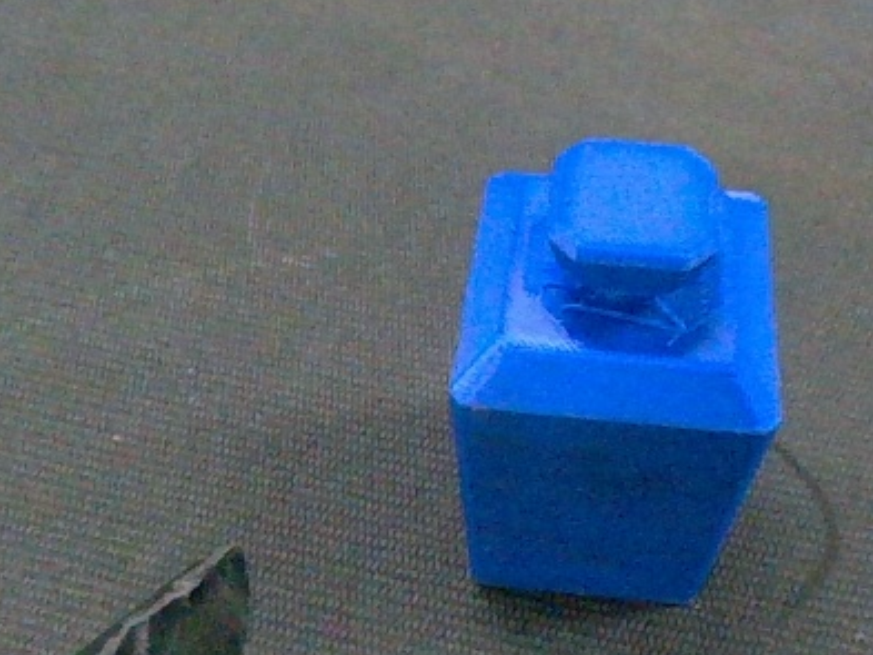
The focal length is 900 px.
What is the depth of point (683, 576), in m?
0.168
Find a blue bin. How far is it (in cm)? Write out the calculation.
Location: (616, 385)
Edge pixels: (455, 355), (778, 383)
Size in pixels = √((778 - 455)² + (383 - 355)²) = 324 px
Actual size ≈ 4.6 cm
Depth = focal length · actual size / size in pixels = 900 · 4.6 / 324 = 12.8 cm
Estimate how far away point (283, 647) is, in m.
0.176
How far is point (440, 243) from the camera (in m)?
0.237
